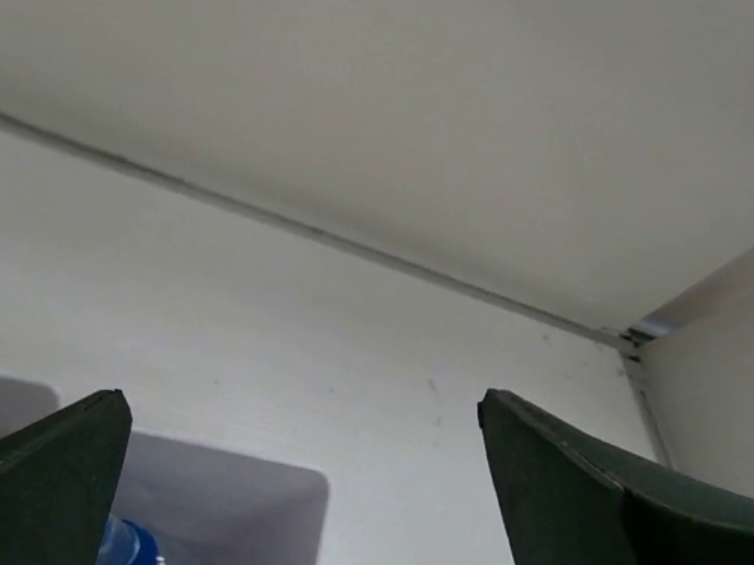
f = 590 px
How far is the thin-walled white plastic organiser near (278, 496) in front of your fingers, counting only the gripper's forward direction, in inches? Estimated 0.8 inches.
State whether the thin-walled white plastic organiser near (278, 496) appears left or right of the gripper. left
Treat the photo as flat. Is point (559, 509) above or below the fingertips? In the photo, point (559, 509) is below the fingertips.
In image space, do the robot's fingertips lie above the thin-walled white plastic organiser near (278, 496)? Yes.
